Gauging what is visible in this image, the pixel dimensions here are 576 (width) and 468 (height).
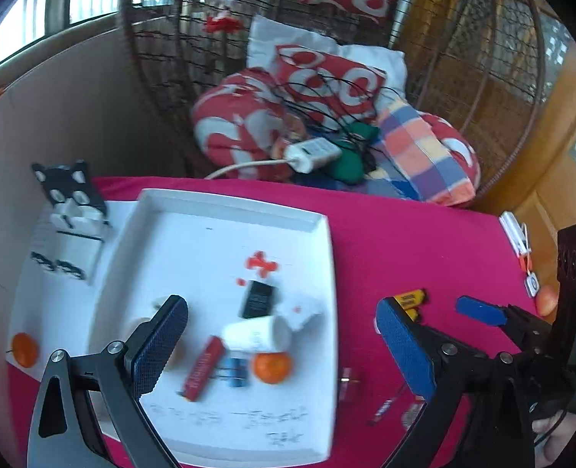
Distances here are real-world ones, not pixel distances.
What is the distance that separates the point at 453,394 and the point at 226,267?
0.880 feet

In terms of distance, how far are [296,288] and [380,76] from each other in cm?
75.0

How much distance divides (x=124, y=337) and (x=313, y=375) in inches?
8.61

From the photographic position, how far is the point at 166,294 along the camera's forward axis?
0.24m

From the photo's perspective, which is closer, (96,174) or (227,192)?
(227,192)

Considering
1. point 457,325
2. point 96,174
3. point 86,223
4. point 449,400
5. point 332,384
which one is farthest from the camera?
point 96,174

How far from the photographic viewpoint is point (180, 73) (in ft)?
1.18

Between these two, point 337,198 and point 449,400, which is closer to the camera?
point 449,400

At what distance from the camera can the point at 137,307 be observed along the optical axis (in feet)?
0.73

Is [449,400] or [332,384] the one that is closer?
[449,400]

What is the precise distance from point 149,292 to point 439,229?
513 mm

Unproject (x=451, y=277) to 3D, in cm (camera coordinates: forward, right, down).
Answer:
(35.3, 30.2, 7.8)

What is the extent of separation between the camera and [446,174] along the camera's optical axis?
1.469ft

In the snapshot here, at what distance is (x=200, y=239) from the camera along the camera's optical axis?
0.29m

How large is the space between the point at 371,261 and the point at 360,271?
1.14 inches

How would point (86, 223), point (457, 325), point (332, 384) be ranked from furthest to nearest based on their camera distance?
point (457, 325) > point (86, 223) > point (332, 384)

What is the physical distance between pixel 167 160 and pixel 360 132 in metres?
0.69

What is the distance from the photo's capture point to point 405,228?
1.284ft

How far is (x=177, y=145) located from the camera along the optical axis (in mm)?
320

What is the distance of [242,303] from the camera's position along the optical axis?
26.0 centimetres

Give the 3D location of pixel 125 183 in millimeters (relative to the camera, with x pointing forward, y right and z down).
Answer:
(311, -263, -84)

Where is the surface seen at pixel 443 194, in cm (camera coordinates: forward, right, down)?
(45.3, 36.0, -9.2)

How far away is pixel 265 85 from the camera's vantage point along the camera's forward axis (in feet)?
1.54
